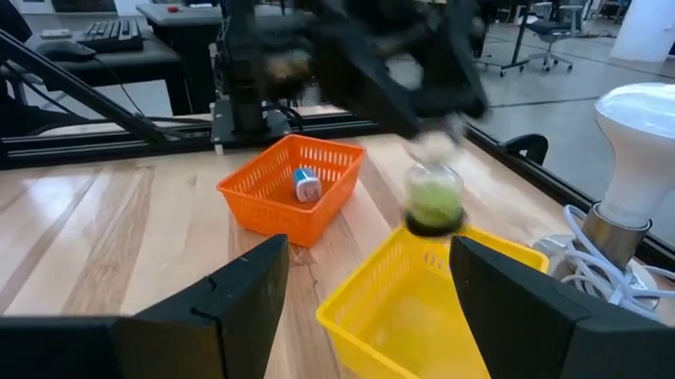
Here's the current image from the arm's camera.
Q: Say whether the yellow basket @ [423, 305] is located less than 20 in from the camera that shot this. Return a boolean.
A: True
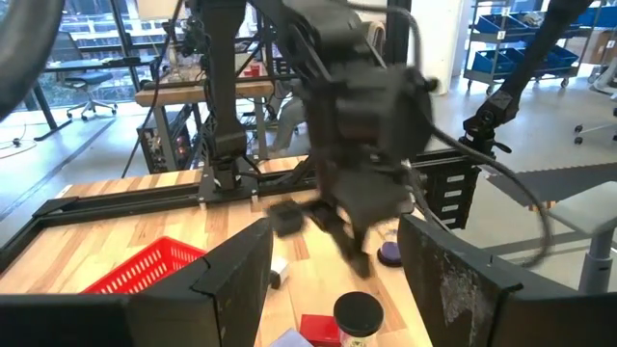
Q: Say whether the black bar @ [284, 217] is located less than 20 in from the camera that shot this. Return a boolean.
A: True
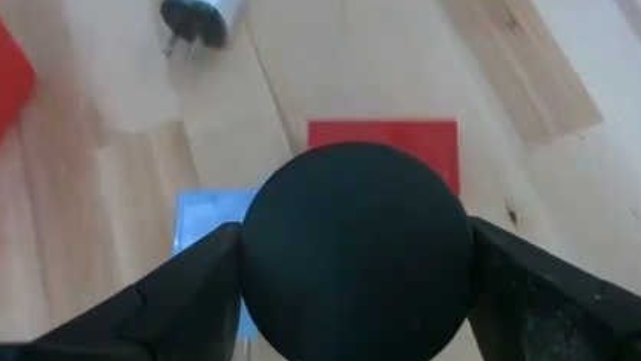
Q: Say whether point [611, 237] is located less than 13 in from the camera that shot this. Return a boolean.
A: True
